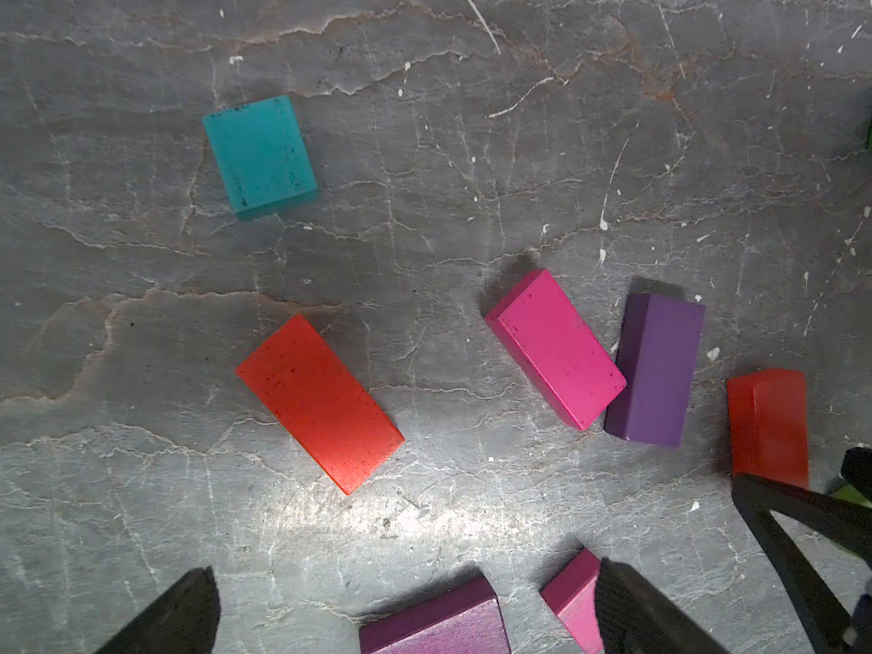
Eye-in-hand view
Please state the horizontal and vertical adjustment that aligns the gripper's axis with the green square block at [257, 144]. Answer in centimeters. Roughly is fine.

Go 5 centimeters to the left and 8 centimeters up.

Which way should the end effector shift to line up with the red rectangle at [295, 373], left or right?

Easy: left.

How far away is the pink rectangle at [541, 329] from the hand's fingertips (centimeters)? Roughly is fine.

roughly 11 centimeters

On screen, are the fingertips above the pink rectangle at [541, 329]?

No.

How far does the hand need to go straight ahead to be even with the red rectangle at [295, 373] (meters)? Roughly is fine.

It's 0.07 meters.

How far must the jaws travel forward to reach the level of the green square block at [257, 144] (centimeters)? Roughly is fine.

It's 9 centimeters.

